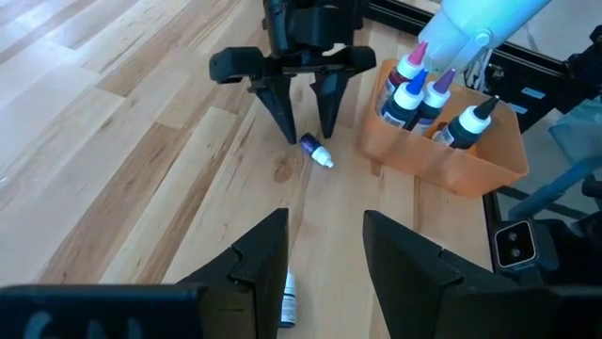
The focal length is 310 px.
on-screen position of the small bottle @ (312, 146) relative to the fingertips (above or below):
Above.
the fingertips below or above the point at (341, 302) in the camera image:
Above.
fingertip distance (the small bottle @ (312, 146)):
246 mm.
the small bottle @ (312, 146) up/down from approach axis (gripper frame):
36 mm down.
